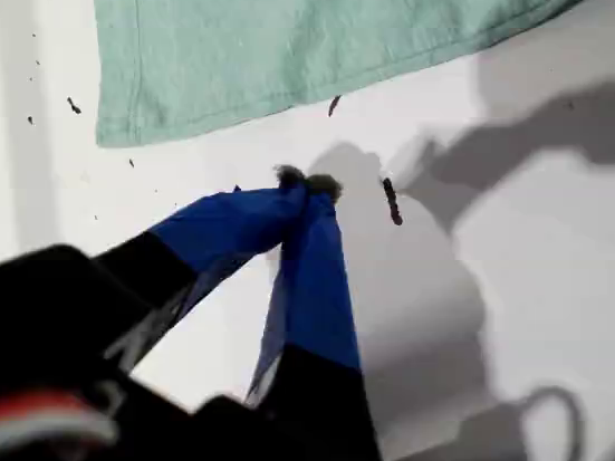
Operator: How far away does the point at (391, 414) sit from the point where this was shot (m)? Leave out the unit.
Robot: 0.184
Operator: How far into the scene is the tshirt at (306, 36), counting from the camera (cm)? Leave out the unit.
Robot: 17.5
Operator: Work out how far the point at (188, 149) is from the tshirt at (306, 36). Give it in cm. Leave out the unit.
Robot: 6.1
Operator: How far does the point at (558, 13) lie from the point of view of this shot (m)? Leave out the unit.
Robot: 0.146
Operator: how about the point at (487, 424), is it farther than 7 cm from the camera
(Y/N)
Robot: Y
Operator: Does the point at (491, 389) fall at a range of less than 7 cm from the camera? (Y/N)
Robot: N
